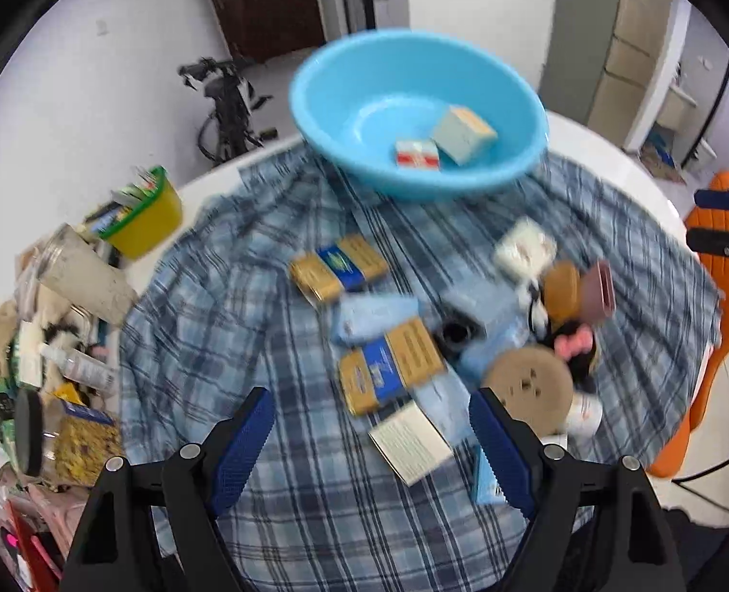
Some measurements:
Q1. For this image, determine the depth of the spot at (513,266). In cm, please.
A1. 27.4 cm

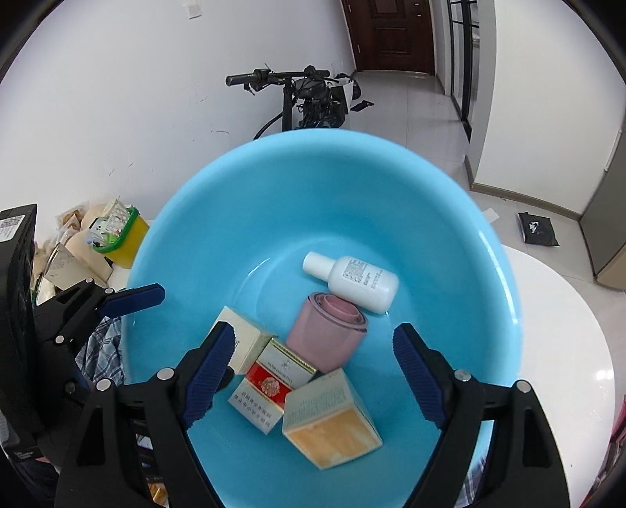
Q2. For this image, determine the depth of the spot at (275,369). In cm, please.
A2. 19.1 cm

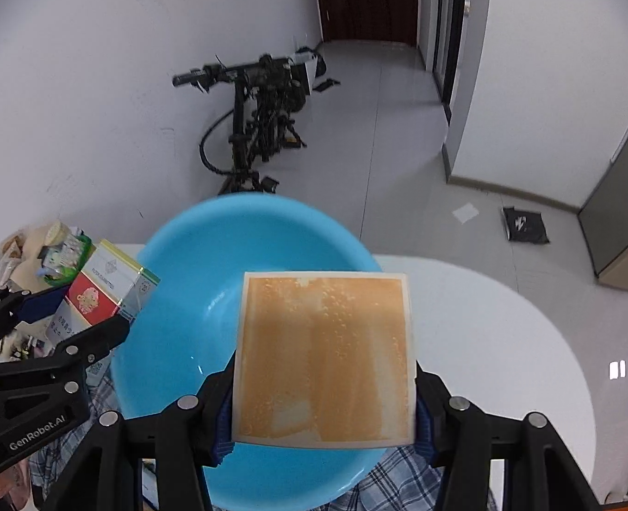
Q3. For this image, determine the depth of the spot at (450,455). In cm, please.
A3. 5.2 cm

